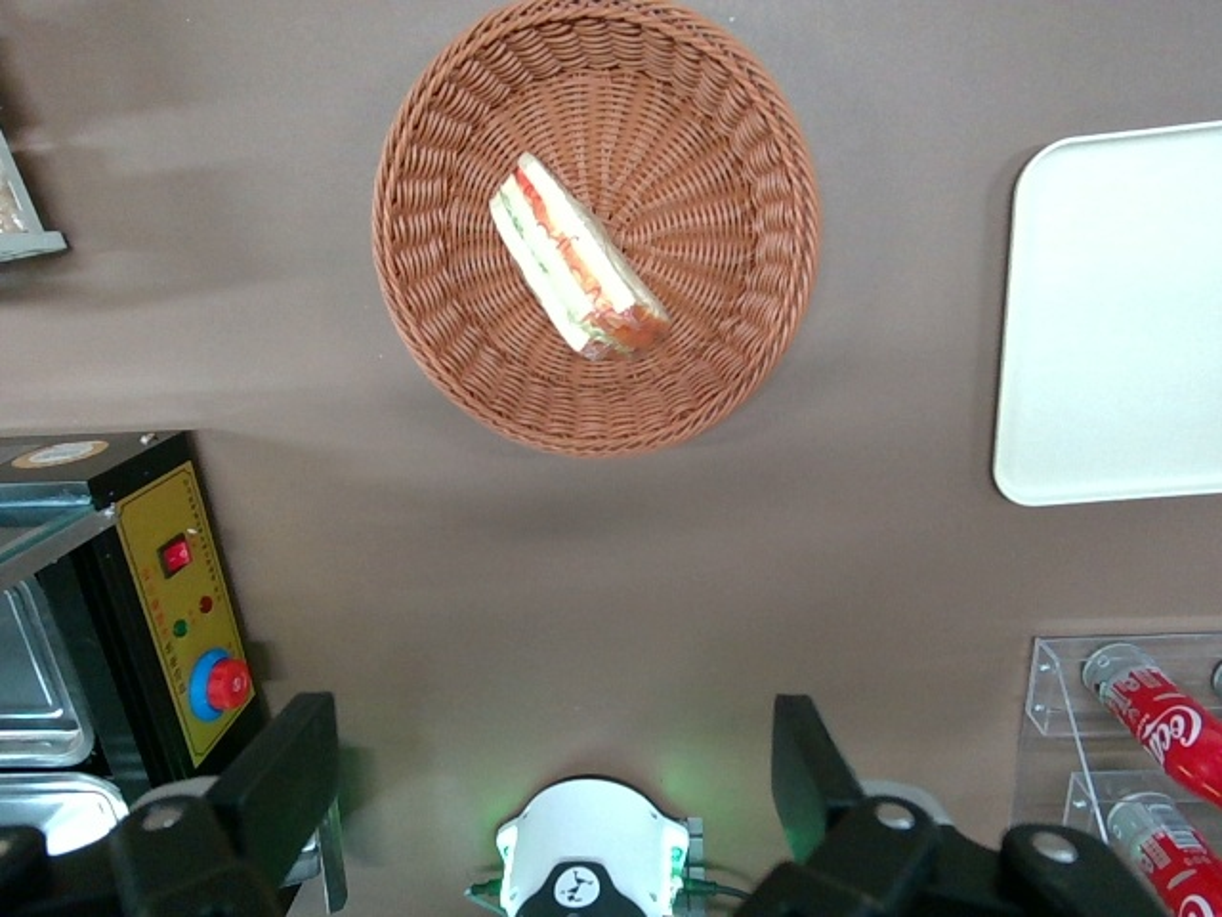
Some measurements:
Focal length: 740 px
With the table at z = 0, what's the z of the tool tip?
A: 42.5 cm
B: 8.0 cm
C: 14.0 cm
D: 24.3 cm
A
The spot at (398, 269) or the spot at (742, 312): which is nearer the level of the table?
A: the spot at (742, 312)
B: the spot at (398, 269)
A
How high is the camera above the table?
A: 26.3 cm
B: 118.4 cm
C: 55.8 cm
C
